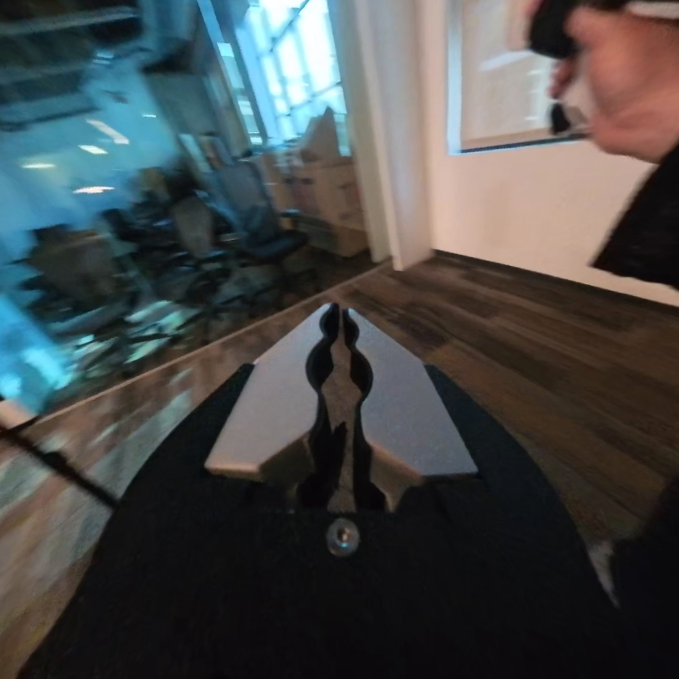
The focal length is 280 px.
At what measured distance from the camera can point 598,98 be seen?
0.643 ft

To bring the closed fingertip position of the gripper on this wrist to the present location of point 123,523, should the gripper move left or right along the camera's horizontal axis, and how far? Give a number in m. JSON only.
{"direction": "left", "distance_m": 0.042}

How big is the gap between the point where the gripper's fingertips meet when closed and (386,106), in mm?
2280

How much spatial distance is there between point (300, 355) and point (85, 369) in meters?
2.849

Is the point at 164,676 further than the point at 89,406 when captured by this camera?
No

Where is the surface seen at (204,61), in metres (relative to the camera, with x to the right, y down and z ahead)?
(-2.208, -4.564, 4.675)

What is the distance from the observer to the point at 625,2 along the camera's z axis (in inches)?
6.28

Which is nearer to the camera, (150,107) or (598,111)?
(598,111)

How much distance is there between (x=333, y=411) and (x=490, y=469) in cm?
132.7

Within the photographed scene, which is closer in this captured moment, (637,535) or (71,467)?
(71,467)

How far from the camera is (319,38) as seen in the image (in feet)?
9.333

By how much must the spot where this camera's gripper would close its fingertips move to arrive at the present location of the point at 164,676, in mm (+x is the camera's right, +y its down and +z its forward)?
(-22, 58, -116)

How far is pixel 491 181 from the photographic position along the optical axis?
5.980ft

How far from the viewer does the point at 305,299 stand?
240.6cm

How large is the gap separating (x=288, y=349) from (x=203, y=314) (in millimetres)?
2577

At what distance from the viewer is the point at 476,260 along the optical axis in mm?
2250

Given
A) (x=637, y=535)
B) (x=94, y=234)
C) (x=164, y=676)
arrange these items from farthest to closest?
(x=94, y=234), (x=637, y=535), (x=164, y=676)

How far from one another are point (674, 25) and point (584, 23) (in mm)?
45

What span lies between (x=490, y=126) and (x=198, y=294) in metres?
2.327

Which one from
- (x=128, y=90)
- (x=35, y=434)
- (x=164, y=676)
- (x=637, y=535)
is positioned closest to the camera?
(x=164, y=676)

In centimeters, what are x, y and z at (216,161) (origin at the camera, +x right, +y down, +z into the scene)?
(-180.8, -261.7, 417.9)

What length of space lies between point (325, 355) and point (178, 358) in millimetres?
2347

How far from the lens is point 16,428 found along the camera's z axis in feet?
5.997

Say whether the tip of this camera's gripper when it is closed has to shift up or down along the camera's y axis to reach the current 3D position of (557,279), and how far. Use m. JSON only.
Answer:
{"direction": "up", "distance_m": 0.364}

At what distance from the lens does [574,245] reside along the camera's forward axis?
5.159ft

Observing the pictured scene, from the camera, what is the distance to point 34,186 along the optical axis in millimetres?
3616

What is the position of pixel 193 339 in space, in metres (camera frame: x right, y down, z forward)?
(-1.177, 0.001, 2.299)
